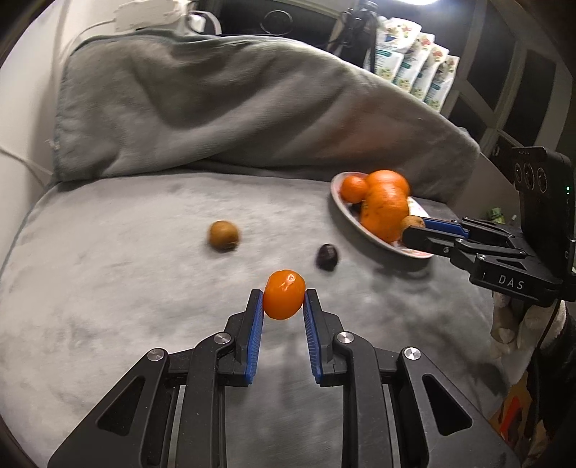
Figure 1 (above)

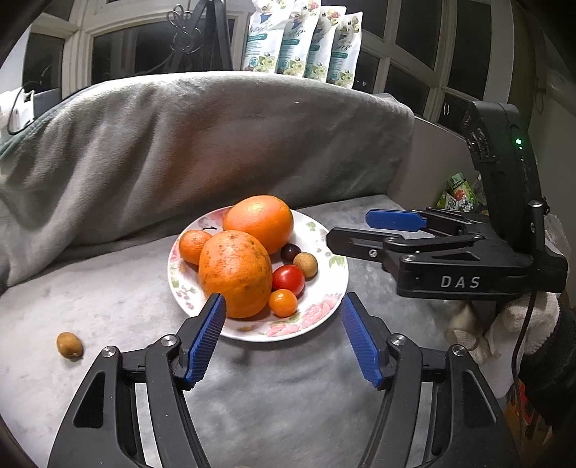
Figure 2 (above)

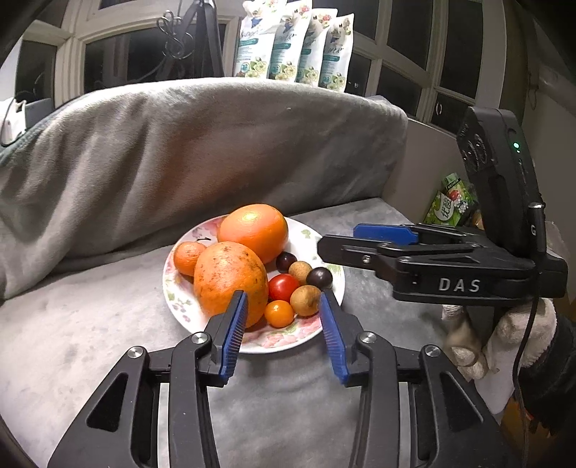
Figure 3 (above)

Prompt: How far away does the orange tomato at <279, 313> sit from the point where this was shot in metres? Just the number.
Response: 0.174

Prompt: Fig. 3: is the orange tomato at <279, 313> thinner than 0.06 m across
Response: Yes.

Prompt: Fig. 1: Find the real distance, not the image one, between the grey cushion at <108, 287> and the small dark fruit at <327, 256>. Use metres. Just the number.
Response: 0.204

